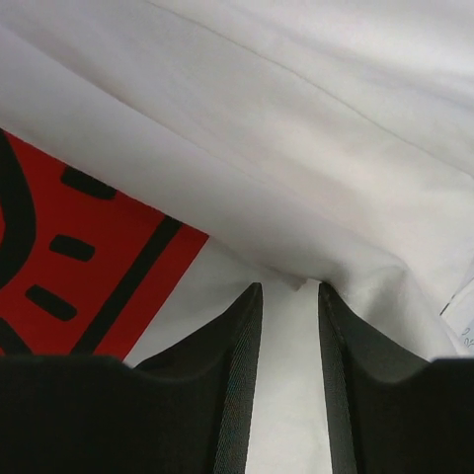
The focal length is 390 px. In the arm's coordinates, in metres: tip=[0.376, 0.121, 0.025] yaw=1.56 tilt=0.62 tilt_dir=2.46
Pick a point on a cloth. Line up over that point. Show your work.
Cloth: pixel (358, 145)
Spot straight below the gripper: (279, 279)
Error right in the picture ≈ 0.031 m
Error up in the picture ≈ 0.052 m
Picture right, in the arm's axes = (cos(yaw), sin(yaw)) = (cos(1.56), sin(1.56)) = (0.011, 1.000)
Picture up, in the arm's axes = (-sin(yaw), cos(yaw)) = (-1.000, 0.011)
Move = error right × picture right + error up × picture up = 0.031 × (0.011, 1.000) + 0.052 × (-1.000, 0.011) = (-0.052, 0.032) m
Target = tip + move = (0.376, 0.121) + (-0.052, 0.032) = (0.324, 0.153) m
Length of the move = √((-0.052)² + 0.032²) = 0.061 m
Lined up to begin with (within 0.02 m)? 0.061 ≥ 0.02, so no
